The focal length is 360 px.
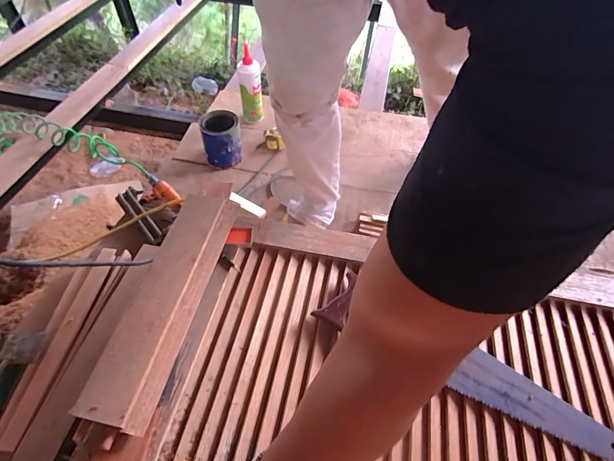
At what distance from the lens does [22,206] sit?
2.006 meters

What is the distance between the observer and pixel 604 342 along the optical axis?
0.593m

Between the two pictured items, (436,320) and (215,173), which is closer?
(436,320)

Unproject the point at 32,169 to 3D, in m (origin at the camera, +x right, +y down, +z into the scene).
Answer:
(-0.840, -0.187, 1.105)

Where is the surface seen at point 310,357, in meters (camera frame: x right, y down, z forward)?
(0.006, 0.199, 0.565)

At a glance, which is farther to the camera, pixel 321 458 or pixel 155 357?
pixel 155 357

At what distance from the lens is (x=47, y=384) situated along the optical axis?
0.627 m

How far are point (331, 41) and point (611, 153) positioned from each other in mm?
442

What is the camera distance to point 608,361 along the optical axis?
572 mm

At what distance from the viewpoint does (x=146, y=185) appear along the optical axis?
2.259 meters

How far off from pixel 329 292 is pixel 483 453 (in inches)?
12.35

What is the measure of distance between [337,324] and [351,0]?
0.479 meters

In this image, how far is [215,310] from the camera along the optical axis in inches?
23.79

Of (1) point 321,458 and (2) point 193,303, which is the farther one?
(2) point 193,303

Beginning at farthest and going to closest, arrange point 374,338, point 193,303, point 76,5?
point 76,5 > point 193,303 > point 374,338

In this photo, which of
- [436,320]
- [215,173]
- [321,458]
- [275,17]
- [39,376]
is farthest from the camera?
[215,173]

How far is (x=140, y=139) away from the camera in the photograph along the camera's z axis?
243.0 cm

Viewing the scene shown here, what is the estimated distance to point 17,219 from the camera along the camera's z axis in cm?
194.1

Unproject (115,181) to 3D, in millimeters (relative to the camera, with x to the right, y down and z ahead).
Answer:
(-1206, -311, 2284)

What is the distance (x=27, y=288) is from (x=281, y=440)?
1.715 metres

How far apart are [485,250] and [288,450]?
0.246 meters

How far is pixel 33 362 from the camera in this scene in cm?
65.2

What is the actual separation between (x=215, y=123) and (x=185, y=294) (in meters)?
0.608
